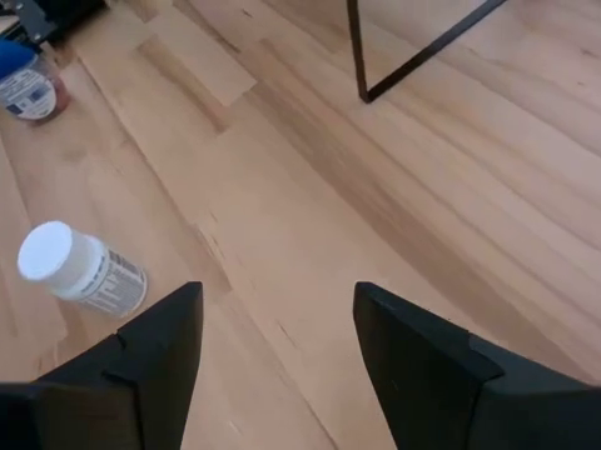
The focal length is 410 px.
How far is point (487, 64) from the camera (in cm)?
33.0
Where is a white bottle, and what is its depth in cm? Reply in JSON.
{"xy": [68, 261], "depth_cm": 26.5}
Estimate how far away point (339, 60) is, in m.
0.383
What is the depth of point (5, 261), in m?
0.412
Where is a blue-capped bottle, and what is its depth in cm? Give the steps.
Pixel: (15, 76)
Opposite edges: (1, 103), (38, 55)
Size in the image = sqrt((38 - 1)^2 + (103 - 55)^2) = 61 px
True size: about 6.8 cm
Depth = focal length * true size / size in the image = 410 * 6.8 / 61 = 45.7 cm
